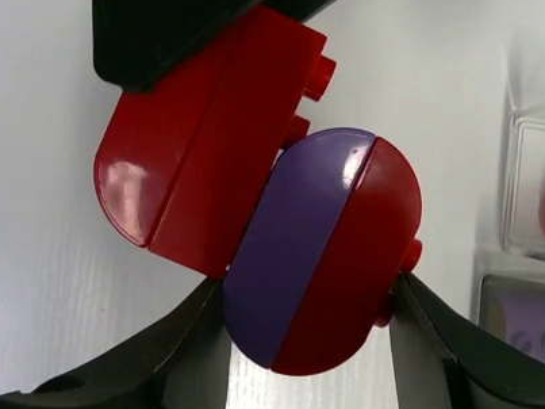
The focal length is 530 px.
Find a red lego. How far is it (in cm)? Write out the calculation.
Location: (187, 152)
Edges: (138, 246), (272, 11)
Span in the image = √((272 - 138)² + (246 - 11)²) = 271 px
Physical span ≈ 6.3 cm
Depth = focal length × physical span / span in the image = 530 × 6.3 / 271 = 12.3 cm
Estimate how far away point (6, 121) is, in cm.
22.1
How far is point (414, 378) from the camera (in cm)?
10.9
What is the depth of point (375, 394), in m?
0.257
